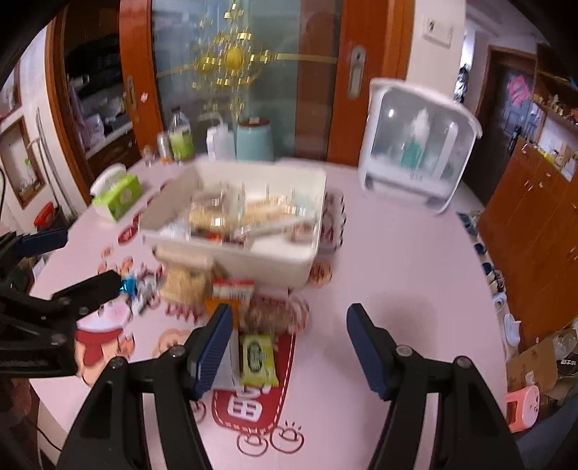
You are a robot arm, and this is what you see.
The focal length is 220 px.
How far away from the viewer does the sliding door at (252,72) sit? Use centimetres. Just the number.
49.0

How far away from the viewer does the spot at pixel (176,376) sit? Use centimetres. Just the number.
6.2

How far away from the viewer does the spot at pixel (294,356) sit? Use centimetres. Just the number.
28.1

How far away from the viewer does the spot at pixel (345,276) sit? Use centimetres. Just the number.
37.4

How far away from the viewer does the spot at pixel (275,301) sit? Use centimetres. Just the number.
33.8

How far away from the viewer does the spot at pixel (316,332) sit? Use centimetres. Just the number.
30.6

